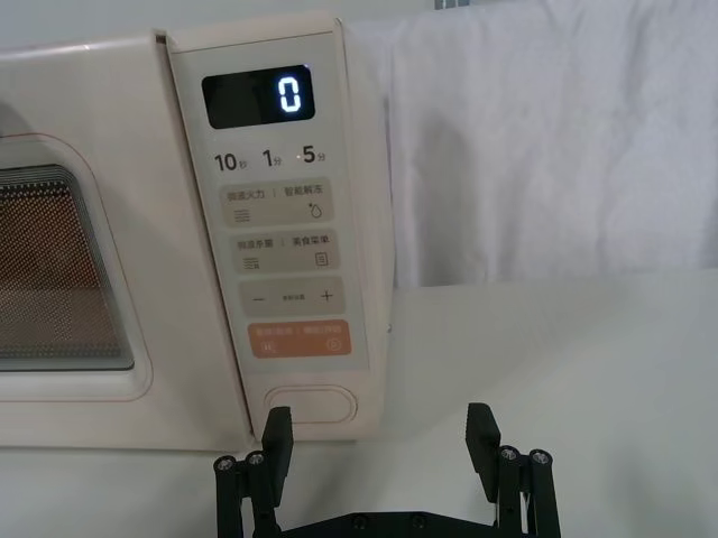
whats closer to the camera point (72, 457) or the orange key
The orange key

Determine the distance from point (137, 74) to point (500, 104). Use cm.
42.4cm

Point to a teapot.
Teapot not visible

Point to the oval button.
(309, 404)

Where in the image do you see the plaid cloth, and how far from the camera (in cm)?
No plaid cloth in view

